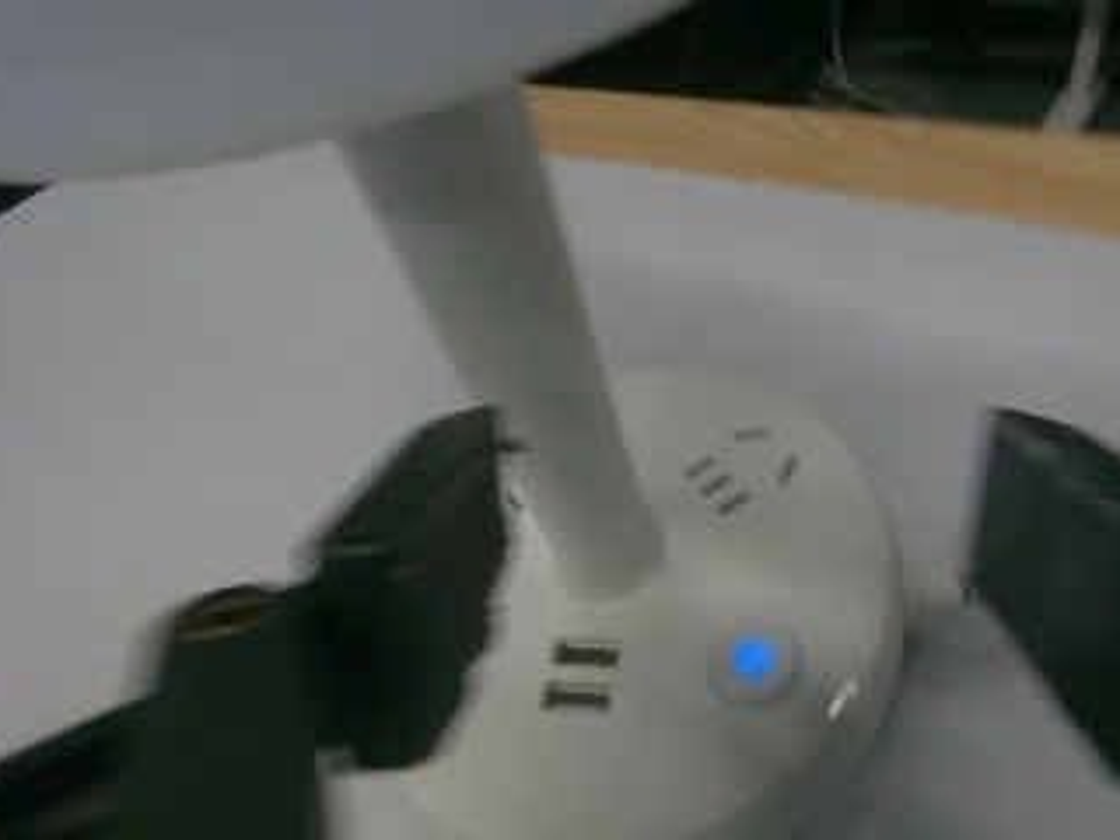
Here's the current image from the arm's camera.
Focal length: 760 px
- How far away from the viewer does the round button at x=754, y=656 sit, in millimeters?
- That's 137 millimeters.
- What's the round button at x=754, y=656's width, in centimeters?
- Just about 1.5 centimeters.
